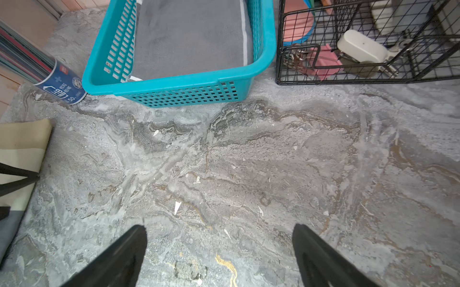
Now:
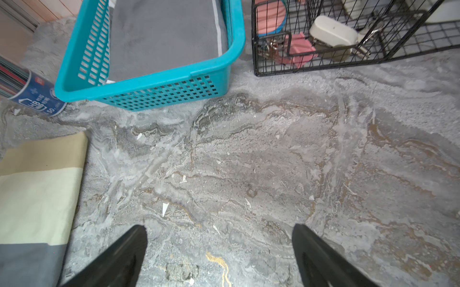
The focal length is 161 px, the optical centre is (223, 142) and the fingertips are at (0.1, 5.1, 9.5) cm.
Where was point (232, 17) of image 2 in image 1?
[263, 26]
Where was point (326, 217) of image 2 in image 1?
[340, 234]
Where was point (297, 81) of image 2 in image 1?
[319, 93]
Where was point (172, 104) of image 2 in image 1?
[190, 105]
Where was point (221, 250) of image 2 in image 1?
[230, 255]
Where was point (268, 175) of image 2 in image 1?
[282, 186]
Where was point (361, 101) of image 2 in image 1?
[385, 120]
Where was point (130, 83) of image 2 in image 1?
[157, 83]
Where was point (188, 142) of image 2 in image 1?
[204, 143]
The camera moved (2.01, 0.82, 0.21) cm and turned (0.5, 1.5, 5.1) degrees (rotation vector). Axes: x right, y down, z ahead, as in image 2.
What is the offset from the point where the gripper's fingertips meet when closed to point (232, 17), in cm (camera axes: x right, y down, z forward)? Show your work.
In image 1: (263, 26)
Lens distortion: small
Corrected for the turn = (263, 26) rotated by (-0.5, -1.5, -5.1) degrees = (248, 26)
Parallax in x = 248 − 232 = 16 px
Pixels from centre = 248 − 223 = 25 px
Depth = (focal length × move right − pixels from centre × move ahead) / parallax = (161 × 2.01 − 25 × 0.21) / 16 = (323.61 − 5.25) / 16 = 318.36 / 16 = 19.9 cm
Right of the camera ≈ 1.1 cm
Down from the camera ≈ -14.5 cm
Offset = (right, down, depth) − fingertips = (1.1, -14.5, 19.9) − (0.1, 5.1, 9.5) = (1.0, -19.6, 10.4) cm
If I closed now, would that point be between the fingertips? no
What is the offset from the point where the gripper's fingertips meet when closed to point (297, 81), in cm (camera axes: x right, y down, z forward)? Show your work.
In image 1: (319, 93)
Lens distortion: small
Corrected for the turn = (319, 93) rotated by (-0.5, -1.5, -5.1) degrees = (309, 87)
Parallax in x = 309 − 297 = 12 px
Pixels from centre = 309 − 223 = 86 px
Depth = (focal length × move right − pixels from centre × move ahead) / parallax = (161 × 2.01 − 86 × 0.21) / 12 = (323.61 − 18.06) / 12 = 305.55 / 12 = 25.5 cm
Right of the camera ≈ 11.7 cm
Down from the camera ≈ -9.1 cm
Offset = (right, down, depth) − fingertips = (11.7, -9.1, 25.5) − (0.1, 5.1, 9.5) = (11.6, -14.2, 16.0) cm
If I closed now, would that point be between the fingertips? no
